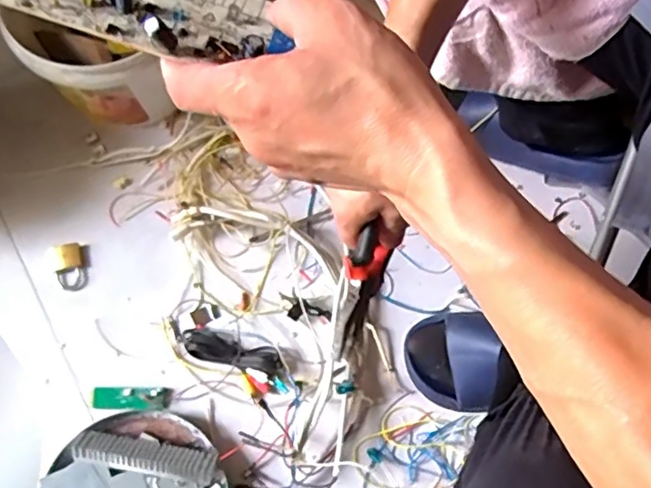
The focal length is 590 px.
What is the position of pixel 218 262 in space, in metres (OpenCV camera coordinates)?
(-0.136, 0.023, 0.754)

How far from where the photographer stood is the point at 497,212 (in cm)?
22.9

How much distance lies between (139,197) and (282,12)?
0.55 metres

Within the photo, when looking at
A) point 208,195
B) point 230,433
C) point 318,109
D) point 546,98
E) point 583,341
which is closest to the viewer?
point 583,341

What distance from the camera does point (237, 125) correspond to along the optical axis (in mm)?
269

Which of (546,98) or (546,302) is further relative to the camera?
(546,98)

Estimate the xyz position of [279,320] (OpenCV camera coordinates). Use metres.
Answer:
(-0.056, 0.094, 0.726)

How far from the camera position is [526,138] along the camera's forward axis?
70.4 centimetres

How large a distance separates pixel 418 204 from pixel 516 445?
12.2cm

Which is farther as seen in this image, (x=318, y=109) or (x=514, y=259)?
(x=318, y=109)

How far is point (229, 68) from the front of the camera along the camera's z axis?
0.846ft

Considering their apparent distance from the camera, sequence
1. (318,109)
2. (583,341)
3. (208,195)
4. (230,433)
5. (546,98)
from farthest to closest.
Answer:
(208,195) → (230,433) → (546,98) → (318,109) → (583,341)

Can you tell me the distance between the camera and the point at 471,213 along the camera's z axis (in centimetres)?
23.0

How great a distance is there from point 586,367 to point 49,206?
72.6 centimetres

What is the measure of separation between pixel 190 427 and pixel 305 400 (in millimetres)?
140

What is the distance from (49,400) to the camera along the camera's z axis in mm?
711

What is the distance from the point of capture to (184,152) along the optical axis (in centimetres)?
78.2

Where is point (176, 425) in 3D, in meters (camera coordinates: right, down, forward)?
(-0.172, 0.210, 0.686)

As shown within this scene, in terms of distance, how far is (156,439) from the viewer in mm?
677

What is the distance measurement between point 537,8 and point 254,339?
47.4cm

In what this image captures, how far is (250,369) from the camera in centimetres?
69.4

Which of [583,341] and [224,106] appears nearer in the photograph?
[583,341]

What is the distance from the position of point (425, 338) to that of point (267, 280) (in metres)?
0.21
